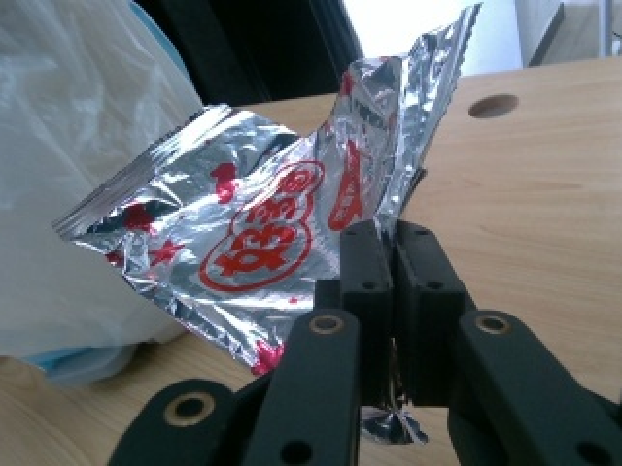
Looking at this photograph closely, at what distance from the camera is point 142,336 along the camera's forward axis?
305 millimetres

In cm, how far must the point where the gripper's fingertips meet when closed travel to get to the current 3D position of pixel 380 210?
1.2

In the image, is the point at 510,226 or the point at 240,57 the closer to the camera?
the point at 510,226

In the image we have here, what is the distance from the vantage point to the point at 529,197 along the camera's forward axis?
292 millimetres

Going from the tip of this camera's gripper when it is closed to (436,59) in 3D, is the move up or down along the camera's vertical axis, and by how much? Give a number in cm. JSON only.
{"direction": "up", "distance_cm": 5.0}

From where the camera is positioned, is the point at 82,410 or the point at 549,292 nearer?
the point at 549,292

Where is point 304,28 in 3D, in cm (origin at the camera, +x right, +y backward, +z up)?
(-2.2, -153.1, 74.2)

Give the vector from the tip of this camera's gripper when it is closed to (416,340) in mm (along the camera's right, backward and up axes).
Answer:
(1, 35, -13)

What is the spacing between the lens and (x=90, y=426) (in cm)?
30.1

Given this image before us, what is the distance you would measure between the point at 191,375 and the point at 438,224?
0.677 ft

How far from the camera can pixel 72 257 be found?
24.0 centimetres

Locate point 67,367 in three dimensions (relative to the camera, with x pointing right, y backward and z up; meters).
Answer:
(-0.171, -0.313, -0.096)

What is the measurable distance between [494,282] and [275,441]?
23.2cm

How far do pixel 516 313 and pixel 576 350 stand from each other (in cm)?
3.6

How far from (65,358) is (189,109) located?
0.20 meters

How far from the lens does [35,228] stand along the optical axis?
0.22 m

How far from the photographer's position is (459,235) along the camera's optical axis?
291 millimetres

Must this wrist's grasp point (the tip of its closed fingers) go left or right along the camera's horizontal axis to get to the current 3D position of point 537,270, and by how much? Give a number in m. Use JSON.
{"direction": "right", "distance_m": 0.117}

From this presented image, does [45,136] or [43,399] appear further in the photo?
[43,399]

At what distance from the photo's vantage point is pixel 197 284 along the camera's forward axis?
0.15 m

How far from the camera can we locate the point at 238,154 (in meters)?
0.19

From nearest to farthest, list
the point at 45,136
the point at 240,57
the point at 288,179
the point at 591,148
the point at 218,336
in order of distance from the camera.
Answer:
the point at 218,336
the point at 288,179
the point at 45,136
the point at 591,148
the point at 240,57

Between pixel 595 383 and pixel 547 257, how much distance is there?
8.5 cm

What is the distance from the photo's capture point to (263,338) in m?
0.12

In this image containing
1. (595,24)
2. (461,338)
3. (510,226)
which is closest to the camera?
(461,338)

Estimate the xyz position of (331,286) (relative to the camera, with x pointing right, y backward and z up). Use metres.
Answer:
(0.004, -0.089, -0.011)

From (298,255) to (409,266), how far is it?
0.06m
